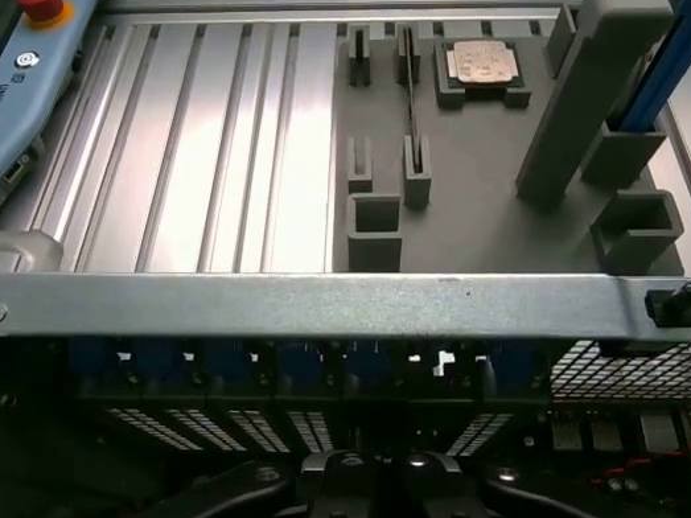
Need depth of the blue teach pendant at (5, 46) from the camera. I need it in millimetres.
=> Close to 380 mm.
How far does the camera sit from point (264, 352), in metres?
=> Somewhere near 0.16 m.
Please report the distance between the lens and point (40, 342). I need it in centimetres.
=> That's 15 cm.
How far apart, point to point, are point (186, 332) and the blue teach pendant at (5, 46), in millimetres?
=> About 377 mm.
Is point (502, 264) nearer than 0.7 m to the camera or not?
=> yes
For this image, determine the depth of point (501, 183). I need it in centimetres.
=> It's about 35 cm away.
